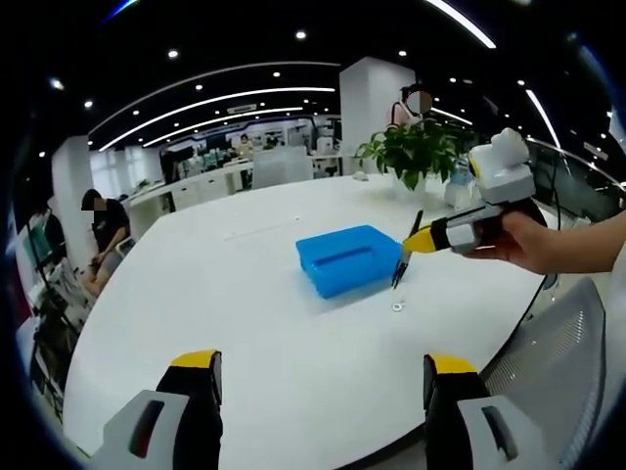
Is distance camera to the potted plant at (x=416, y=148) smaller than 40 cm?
No.
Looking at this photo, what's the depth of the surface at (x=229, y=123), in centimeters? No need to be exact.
About 407 cm.
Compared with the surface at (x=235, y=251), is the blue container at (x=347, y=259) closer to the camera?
Yes.
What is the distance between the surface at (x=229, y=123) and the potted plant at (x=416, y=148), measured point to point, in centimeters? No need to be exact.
About 525 cm.
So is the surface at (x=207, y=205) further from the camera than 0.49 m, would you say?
Yes.
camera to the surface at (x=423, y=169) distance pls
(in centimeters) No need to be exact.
About 63 cm.
